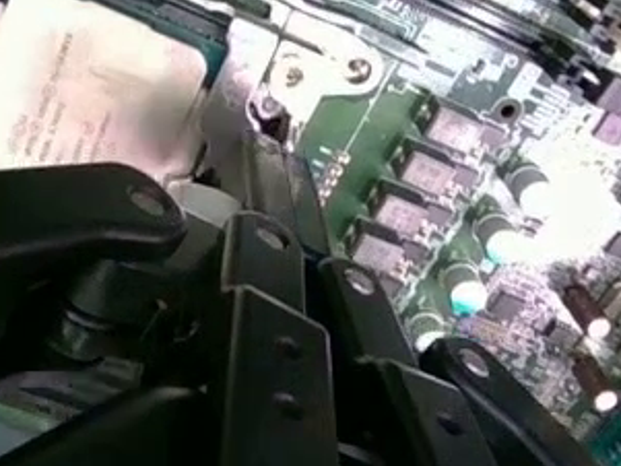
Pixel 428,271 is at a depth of 192 millimeters.
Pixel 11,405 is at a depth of 204 millimeters.
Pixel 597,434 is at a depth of 221 millimeters.
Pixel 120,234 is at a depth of 105 millimeters.
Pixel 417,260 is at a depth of 189 millimeters.
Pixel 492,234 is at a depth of 180 millimeters.
